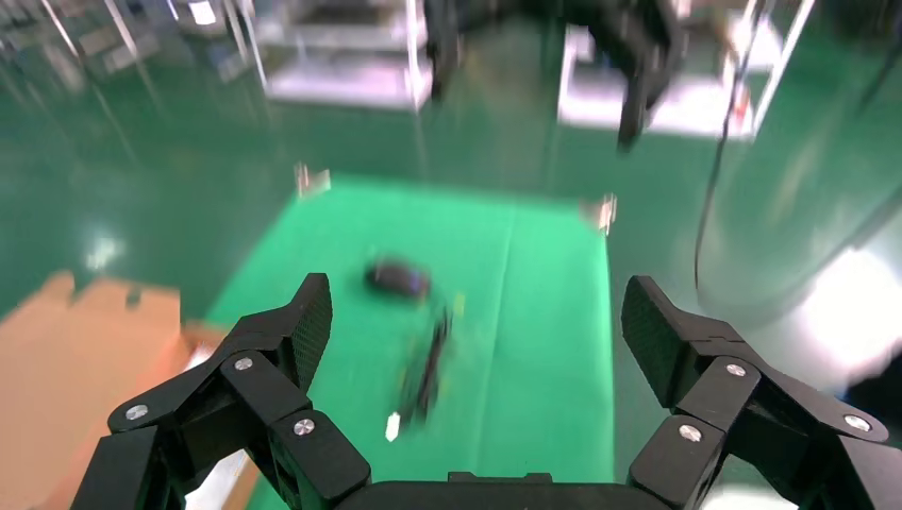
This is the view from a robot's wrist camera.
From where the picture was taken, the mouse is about sixty centimetres away.
